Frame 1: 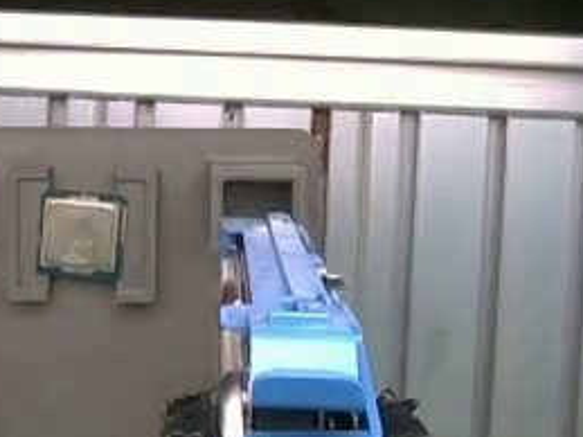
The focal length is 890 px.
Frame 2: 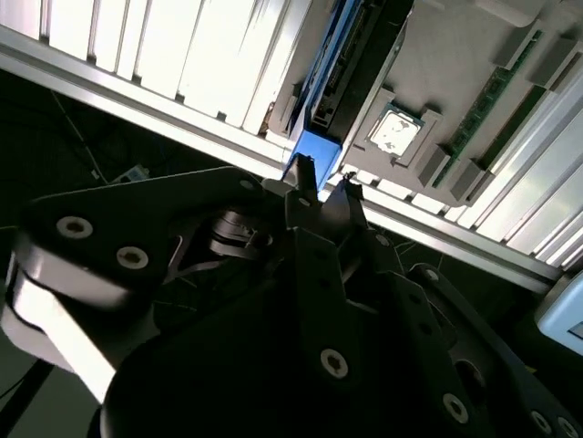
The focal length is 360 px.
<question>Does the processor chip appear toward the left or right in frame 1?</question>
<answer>left</answer>
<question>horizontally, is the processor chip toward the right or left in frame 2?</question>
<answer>right</answer>
